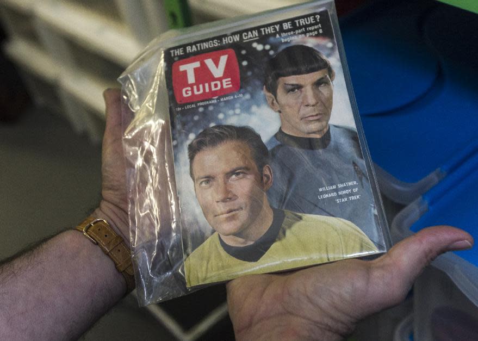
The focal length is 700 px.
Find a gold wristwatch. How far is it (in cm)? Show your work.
Location: (110, 246)
Endpoints: (87, 217), (135, 285)
Size in the image = sqrt((135 - 87)^2 + (285 - 217)^2) = 83 px
Actual size: about 7.0 cm
Depth = focal length * actual size / size in the image = 700 * 7.0 / 83 = 59.0 cm
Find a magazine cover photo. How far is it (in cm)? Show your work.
Location: (268, 152)
Endpoints: (253, 28), (281, 270)
Size in the image = sqrt((281 - 253)^2 + (270 - 28)^2) = 244 px
Actual size: about 17.6 cm
Depth = focal length * actual size / size in the image = 700 * 17.6 / 244 = 50.5 cm
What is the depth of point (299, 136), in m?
0.510
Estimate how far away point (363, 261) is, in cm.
47.0
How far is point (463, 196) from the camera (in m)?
0.506
